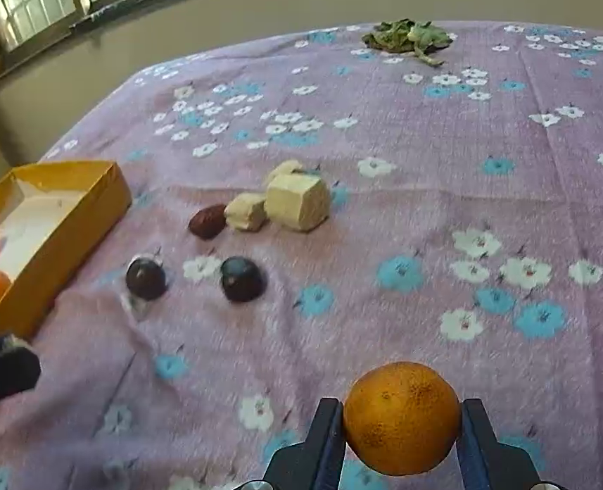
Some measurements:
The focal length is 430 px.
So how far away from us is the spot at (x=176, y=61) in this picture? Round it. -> 70 cm from the camera.
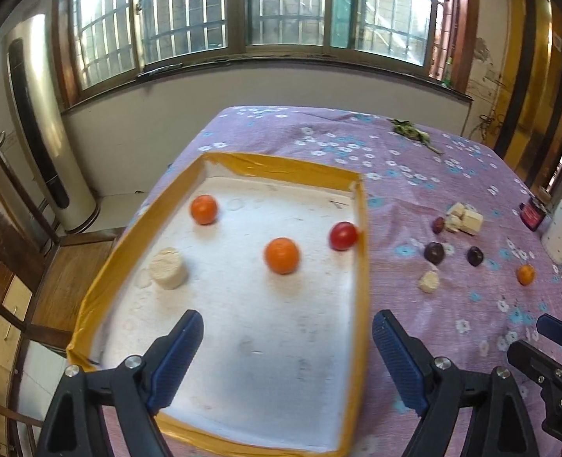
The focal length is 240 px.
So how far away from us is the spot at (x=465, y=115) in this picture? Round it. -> 103 cm from the camera.
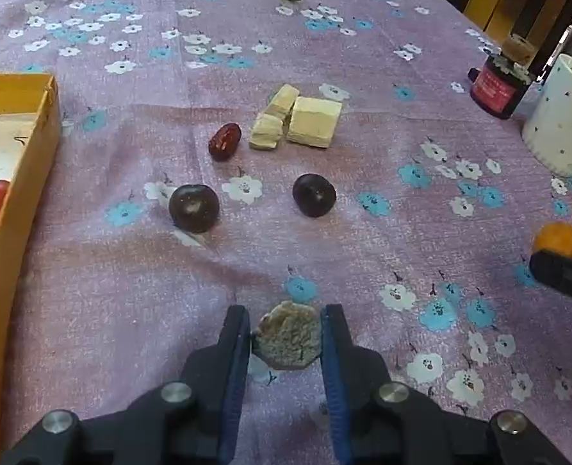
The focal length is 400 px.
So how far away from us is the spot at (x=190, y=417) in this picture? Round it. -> 8 cm from the camera.
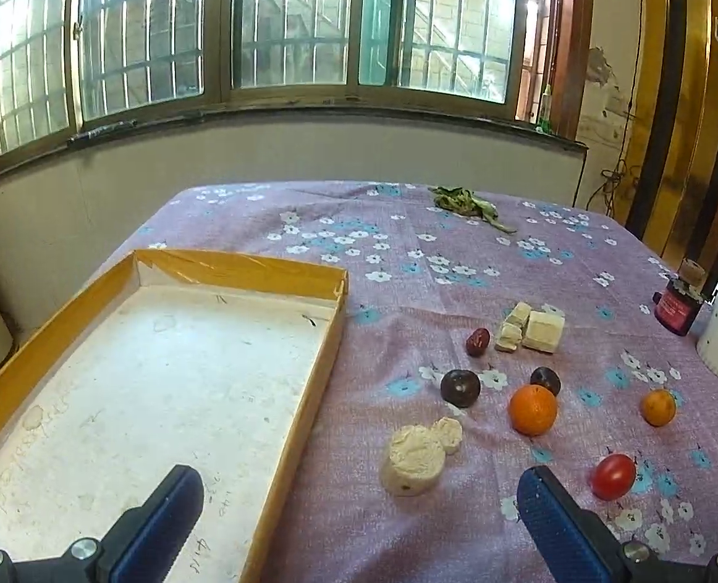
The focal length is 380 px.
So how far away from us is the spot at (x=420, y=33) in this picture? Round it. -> 118 cm from the camera.
